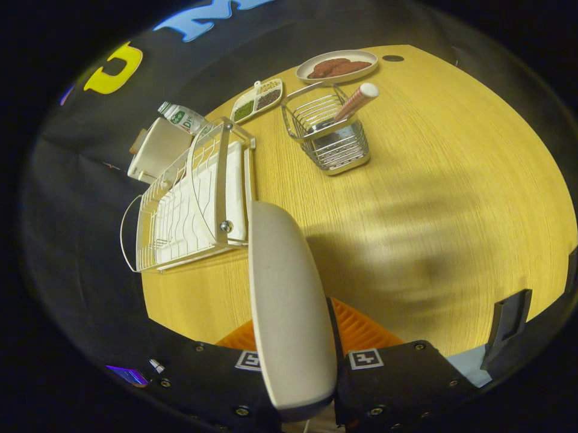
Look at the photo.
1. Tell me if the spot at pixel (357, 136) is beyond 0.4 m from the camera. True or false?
False.
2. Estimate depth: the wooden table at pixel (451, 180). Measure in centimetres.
Approximately 16.6 cm.
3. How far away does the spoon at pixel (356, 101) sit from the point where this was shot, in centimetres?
Approximately 11.3 cm.
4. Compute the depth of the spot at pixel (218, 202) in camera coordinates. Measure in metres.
Approximately 0.235 m.
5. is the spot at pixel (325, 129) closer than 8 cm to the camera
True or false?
False.
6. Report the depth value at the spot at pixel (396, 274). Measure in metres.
Approximately 0.175 m.
